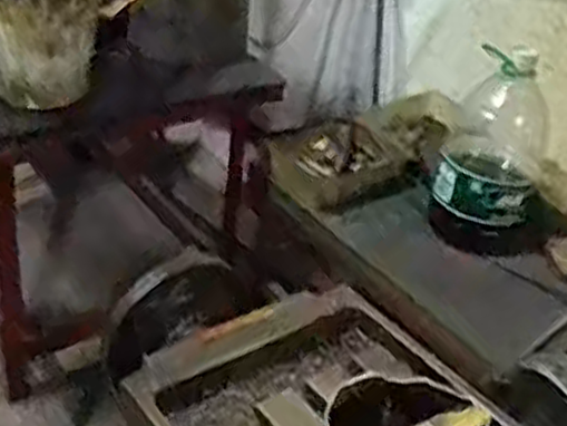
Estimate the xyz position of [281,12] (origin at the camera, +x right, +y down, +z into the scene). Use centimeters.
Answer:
(-0.7, -54.0, 227.8)

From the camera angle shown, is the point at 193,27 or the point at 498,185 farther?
the point at 193,27

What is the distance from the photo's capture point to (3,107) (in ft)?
4.722

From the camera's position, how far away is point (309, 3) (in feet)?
7.343

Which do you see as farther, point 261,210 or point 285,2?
point 285,2

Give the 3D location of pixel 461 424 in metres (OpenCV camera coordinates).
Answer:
(0.117, 0.140, 0.583)

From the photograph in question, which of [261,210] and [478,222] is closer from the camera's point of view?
[478,222]

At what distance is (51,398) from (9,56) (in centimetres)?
74.3

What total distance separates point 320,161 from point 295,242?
370mm

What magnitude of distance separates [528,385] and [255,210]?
4.291 ft

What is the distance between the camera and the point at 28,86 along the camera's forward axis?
1.410m

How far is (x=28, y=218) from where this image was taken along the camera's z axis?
2282 mm

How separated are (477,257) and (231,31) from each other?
0.682m

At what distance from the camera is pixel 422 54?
2.114 m

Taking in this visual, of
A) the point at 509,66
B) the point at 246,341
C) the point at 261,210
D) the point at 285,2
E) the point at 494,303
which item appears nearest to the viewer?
the point at 246,341

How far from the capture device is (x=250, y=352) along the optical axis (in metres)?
0.716

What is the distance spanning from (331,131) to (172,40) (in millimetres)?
385

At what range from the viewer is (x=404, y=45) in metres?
2.157

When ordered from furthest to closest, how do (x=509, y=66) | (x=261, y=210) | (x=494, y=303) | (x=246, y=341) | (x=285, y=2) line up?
(x=285, y=2) → (x=261, y=210) → (x=494, y=303) → (x=509, y=66) → (x=246, y=341)

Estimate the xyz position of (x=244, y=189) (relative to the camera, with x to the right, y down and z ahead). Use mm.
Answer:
(-90, -55, 1942)

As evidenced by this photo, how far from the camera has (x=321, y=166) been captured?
66.56 inches

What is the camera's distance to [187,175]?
228.9cm

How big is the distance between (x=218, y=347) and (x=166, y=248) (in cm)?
183.0
